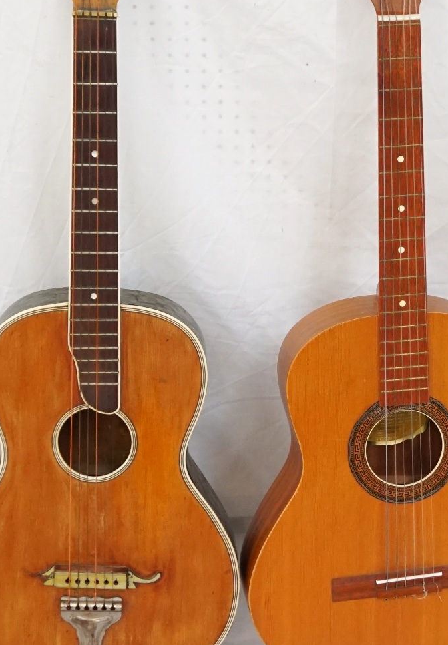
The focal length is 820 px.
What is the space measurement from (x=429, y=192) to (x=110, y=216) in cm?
62

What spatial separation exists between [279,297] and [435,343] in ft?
1.19

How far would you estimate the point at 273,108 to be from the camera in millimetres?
1481

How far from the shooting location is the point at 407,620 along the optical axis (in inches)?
55.0

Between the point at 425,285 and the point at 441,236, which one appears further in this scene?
the point at 441,236

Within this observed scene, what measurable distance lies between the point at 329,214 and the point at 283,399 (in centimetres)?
38

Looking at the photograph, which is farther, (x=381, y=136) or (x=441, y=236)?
(x=441, y=236)

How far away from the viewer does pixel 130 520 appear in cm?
138

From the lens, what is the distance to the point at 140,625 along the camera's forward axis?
4.59 feet

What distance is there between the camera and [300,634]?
1.39 meters

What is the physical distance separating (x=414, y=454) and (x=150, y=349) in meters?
0.49

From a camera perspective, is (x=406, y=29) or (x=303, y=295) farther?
(x=303, y=295)

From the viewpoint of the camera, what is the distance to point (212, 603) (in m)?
1.41

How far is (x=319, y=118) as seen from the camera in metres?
1.49

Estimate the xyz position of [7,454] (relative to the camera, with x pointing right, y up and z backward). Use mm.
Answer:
(-347, -212, -1349)

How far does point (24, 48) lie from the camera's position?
1425 millimetres

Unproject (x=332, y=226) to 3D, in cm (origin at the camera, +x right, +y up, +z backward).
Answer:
(21, 18, -156)

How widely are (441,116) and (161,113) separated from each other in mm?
515

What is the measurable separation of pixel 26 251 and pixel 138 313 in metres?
0.33

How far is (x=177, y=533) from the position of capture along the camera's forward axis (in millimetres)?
1384

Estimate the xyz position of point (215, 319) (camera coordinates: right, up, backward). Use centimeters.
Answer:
(-2, 1, -161)
